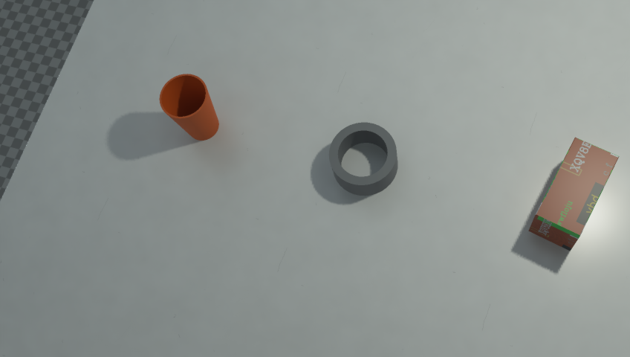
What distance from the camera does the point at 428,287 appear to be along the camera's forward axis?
1102 mm

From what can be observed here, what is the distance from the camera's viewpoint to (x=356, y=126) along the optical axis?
115.7 cm

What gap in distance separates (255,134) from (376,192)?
225 mm

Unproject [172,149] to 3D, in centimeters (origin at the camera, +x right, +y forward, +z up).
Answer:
(-23.6, 124.2, 4.7)

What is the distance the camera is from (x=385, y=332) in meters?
1.088

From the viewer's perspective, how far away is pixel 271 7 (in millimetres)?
1314

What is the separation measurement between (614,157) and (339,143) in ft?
1.302

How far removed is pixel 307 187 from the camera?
1.185 meters

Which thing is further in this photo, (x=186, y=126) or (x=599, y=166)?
(x=186, y=126)

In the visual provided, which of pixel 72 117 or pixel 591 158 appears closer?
pixel 591 158

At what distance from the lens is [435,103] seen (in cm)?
120.5

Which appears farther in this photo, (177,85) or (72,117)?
(72,117)

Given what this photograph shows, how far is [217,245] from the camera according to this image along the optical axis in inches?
46.13

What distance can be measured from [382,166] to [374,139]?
0.065 m

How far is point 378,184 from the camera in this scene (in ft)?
3.722

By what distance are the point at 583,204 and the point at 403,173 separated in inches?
10.74

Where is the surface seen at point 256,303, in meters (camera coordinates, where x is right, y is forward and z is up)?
(-0.088, 1.131, -0.188)
